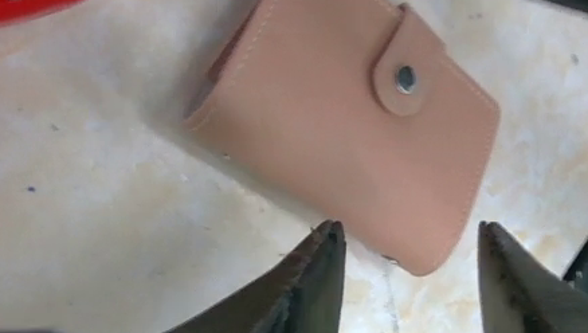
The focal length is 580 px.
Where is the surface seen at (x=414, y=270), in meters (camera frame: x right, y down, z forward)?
(0.044, 0.038, 0.207)

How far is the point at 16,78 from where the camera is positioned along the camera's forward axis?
0.16m

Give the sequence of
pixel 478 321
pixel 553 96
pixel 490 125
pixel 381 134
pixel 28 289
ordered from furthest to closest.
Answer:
pixel 553 96 > pixel 478 321 > pixel 490 125 > pixel 381 134 > pixel 28 289

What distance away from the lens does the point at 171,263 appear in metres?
0.18

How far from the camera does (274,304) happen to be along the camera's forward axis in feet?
0.31

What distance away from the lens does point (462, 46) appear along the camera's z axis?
239mm

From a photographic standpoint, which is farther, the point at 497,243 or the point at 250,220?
the point at 250,220

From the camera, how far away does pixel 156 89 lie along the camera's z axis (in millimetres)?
177

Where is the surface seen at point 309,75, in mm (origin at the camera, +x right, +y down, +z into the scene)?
(5, -27, 175)

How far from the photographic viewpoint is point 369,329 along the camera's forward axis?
21.9 cm

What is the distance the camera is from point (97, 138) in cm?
17.0

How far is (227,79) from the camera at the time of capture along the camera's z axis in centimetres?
16.3

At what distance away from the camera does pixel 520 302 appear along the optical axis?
88 millimetres

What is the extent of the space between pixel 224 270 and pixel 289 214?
28 mm

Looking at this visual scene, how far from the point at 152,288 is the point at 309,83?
0.07 metres

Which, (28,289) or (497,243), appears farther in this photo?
(28,289)

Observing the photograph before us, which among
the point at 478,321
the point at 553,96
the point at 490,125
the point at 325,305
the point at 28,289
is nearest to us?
the point at 325,305

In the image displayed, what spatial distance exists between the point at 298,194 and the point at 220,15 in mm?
60

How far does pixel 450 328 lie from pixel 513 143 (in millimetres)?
89

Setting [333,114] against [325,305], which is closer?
[325,305]

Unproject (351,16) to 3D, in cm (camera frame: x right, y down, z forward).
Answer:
(1.8, -4.7, 18.3)

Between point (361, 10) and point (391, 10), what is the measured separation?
0.01 m

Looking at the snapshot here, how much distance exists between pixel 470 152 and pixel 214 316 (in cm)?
14.4
